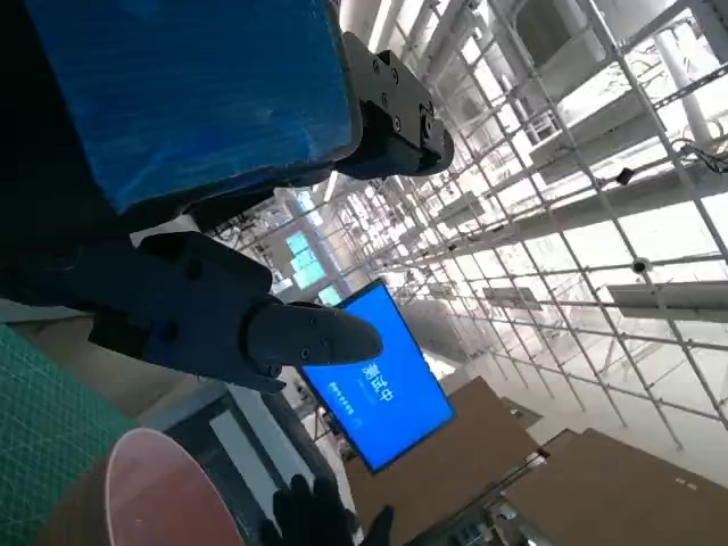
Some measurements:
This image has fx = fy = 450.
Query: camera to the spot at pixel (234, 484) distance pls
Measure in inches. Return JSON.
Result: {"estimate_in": 42.3}
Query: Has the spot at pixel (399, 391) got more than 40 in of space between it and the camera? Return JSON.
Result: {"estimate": true}
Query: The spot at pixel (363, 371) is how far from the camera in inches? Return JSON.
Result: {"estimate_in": 51.4}
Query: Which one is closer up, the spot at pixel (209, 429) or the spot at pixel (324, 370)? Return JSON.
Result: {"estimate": "spot at pixel (209, 429)"}
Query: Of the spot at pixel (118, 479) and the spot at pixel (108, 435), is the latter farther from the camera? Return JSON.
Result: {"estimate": true}
